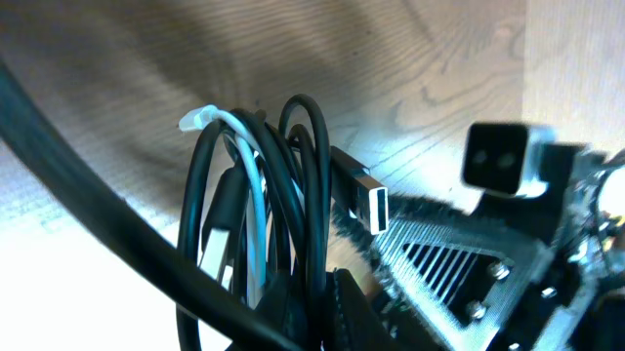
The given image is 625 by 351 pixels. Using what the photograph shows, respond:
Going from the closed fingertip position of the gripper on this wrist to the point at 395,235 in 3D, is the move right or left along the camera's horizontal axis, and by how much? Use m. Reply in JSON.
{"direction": "right", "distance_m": 0.033}

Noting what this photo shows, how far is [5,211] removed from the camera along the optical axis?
145mm

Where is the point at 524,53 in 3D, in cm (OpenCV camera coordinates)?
(42.2, -24.8, 63.2)

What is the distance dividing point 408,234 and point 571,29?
0.68 meters

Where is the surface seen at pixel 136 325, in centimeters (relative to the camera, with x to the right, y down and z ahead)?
(-11.0, 9.2, 19.4)

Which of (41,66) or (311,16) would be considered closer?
(41,66)

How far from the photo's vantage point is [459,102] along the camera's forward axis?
1.508 feet

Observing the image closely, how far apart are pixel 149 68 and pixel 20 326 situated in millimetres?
146

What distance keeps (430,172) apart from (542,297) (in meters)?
0.30

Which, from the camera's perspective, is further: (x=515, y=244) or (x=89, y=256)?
(x=89, y=256)

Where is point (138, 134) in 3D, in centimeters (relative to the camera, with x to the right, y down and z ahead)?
(-9.9, -2.4, 17.7)

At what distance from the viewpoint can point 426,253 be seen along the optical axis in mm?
130

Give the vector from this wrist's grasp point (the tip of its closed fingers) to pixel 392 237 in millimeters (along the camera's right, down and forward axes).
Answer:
(32, -9, 31)

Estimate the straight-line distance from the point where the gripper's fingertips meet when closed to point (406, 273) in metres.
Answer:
0.05

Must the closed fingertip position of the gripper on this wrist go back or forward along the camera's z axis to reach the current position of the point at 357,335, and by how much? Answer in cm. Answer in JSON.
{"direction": "back", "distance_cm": 3.6}

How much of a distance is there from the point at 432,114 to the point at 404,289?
326 millimetres

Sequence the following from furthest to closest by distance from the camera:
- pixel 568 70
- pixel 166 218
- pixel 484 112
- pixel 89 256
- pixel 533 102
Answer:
pixel 533 102 > pixel 568 70 > pixel 484 112 > pixel 166 218 > pixel 89 256

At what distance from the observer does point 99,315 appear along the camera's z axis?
0.587 feet

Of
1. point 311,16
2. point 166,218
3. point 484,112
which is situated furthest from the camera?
point 484,112

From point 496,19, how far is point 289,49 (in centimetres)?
43.5

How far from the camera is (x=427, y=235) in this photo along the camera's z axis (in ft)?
0.42

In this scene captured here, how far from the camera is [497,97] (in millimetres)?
563

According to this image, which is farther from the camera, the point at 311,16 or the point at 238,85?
the point at 311,16

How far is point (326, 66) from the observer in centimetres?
26.8

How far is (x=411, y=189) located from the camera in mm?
403

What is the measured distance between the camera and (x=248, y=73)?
21.9cm
